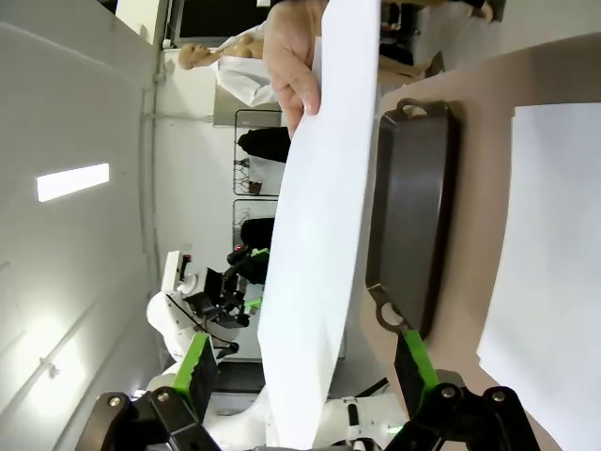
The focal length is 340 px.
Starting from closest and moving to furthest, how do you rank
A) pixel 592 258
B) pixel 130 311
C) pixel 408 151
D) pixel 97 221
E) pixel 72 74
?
1. pixel 592 258
2. pixel 408 151
3. pixel 72 74
4. pixel 97 221
5. pixel 130 311

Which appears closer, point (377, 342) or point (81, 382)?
point (377, 342)

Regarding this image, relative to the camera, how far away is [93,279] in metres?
2.710

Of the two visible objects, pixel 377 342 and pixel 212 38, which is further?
pixel 212 38

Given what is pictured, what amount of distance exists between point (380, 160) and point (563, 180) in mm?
451

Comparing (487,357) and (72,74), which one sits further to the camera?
(72,74)

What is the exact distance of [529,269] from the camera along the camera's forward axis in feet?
0.952

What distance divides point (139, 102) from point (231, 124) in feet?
3.827

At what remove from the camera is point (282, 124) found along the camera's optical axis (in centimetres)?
396.6

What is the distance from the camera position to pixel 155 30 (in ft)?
10.767

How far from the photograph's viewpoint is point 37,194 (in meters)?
1.837

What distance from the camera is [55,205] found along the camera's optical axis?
208.8 cm

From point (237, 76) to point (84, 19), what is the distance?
1597 millimetres

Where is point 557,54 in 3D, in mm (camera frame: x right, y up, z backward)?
(239, 171, -225)

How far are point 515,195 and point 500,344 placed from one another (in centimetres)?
16.4

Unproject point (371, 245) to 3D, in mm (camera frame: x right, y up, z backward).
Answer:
(144, -23, -730)

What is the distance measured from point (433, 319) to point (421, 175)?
0.233 meters

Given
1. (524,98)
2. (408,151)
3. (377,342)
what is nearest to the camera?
(524,98)

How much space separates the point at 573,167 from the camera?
0.228m

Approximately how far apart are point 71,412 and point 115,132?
105.01 inches

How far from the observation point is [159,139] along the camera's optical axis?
396.1 centimetres

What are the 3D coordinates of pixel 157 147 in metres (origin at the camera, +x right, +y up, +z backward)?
(-1.894, 1.132, -3.986)

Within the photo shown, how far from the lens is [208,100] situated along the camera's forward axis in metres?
3.864
